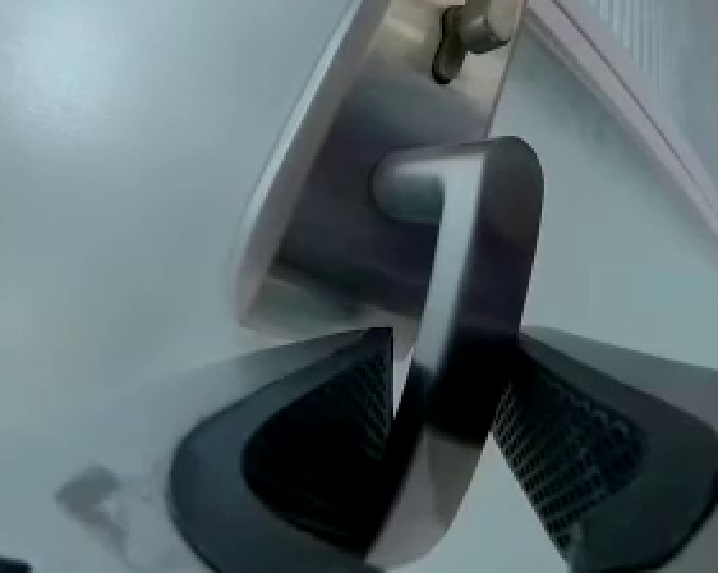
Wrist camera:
> Is point (129,21) farther from the camera than the metal lever handle @ (463,257), or is it the other way around?
Point (129,21)
> Is point (369,131) farther from the camera than point (463,318), or is it the other way around?
Point (369,131)
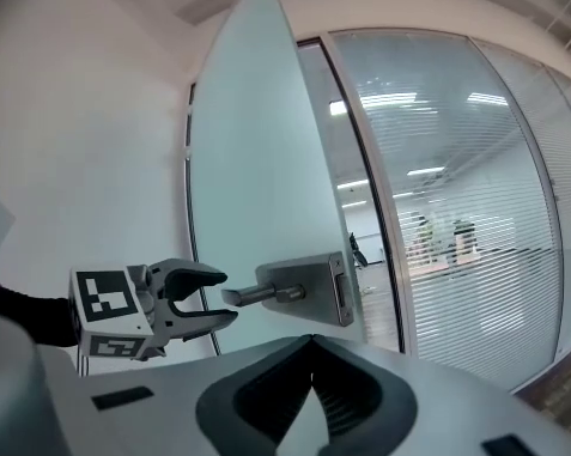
> Is point (386,119) farther from the camera than point (451,239), or is it the other way around?
Point (386,119)
> Is point (413,269) farther from the camera than point (213,321), or is it the other way around?
Point (413,269)
